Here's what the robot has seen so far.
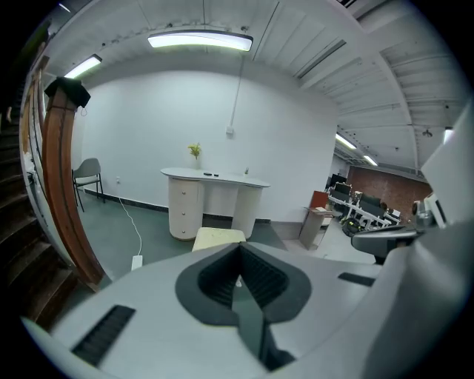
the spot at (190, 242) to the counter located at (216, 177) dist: 0.82 m.
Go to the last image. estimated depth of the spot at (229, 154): 1.48 m.
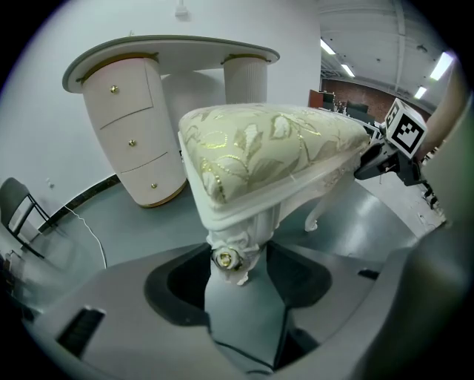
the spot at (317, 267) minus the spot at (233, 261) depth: -0.03 m.
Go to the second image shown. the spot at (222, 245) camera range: 0.08 m.
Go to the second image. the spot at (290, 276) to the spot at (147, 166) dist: 0.62 m.
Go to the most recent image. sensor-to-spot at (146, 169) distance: 0.44 m.
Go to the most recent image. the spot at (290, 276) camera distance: 0.06 m.
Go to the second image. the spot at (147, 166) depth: 0.43 m.
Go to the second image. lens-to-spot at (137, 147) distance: 0.36 m.
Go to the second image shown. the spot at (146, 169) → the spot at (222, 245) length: 0.57 m.
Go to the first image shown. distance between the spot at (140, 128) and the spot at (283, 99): 2.16 m.
